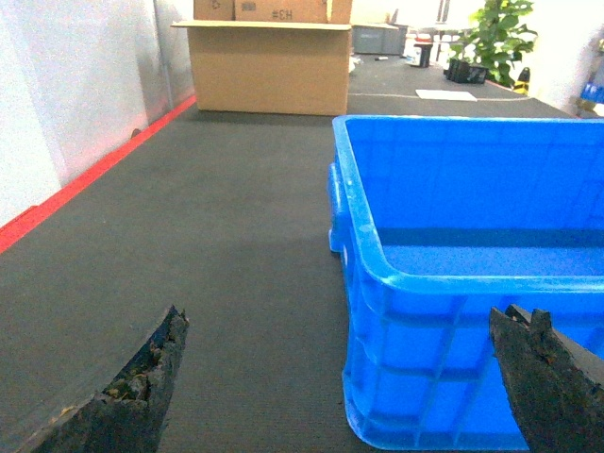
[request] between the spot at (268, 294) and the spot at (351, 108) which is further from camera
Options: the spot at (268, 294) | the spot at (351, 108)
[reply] the spot at (351, 108)
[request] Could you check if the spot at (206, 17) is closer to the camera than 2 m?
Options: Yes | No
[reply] Yes
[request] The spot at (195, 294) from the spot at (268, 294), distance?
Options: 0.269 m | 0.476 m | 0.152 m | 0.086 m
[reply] 0.086 m
